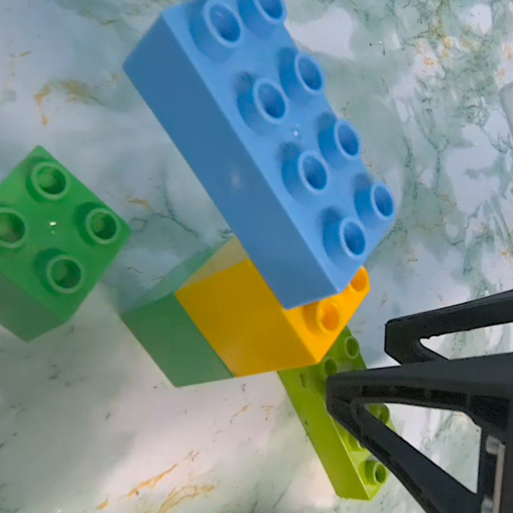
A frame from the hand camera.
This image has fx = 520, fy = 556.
The blue brick seen at (x=262, y=126) measures four centimetres across.
Depth comparison of the yellow brick seen at (x=246, y=330) and the green brick seen at (x=169, y=346): the farther is the green brick.
The blue brick seen at (x=262, y=126) appears at a camera distance of ten centimetres.
